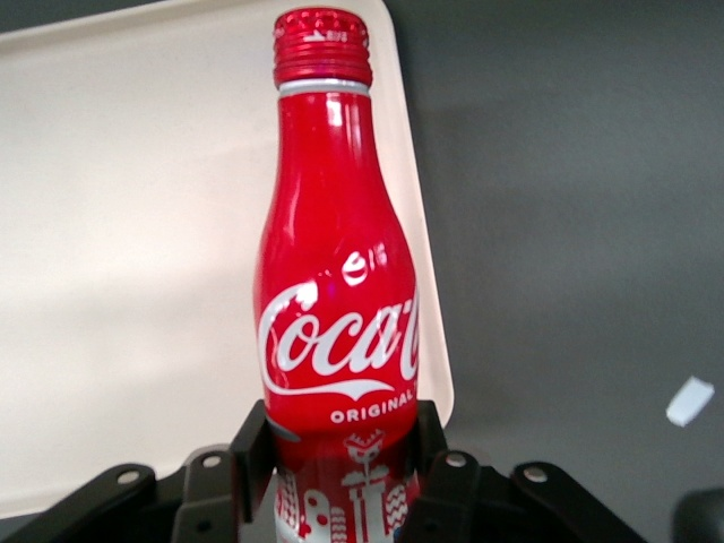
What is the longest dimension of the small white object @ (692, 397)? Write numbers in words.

Three centimetres

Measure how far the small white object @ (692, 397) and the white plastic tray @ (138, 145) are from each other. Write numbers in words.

Thirty-six centimetres

